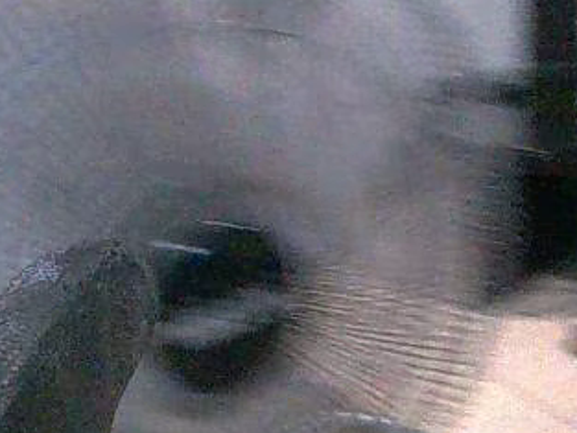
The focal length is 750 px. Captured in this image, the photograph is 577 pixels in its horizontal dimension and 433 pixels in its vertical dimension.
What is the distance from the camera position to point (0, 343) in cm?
7.1

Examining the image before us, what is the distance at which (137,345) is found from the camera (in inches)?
3.71

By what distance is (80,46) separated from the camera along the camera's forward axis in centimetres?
34.7

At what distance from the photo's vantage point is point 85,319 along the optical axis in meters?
0.080

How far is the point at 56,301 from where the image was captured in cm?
7.8

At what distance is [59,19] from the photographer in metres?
0.341

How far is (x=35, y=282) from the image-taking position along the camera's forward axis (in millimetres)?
81

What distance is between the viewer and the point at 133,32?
35.9cm
